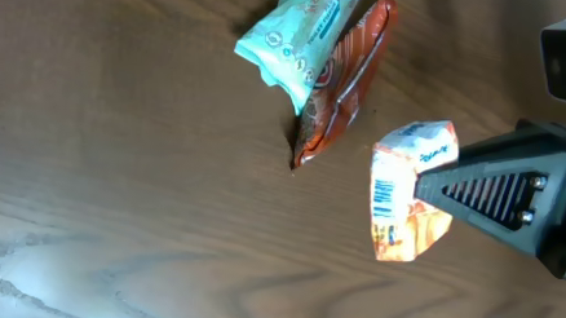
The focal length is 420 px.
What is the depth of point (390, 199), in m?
0.23
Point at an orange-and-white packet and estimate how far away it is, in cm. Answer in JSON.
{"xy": [418, 146], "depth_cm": 22.5}
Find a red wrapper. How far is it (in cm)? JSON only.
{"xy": [344, 82], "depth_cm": 36.7}
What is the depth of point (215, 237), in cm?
37.2
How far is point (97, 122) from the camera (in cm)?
32.6
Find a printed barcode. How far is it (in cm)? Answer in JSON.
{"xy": [384, 185], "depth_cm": 23.2}
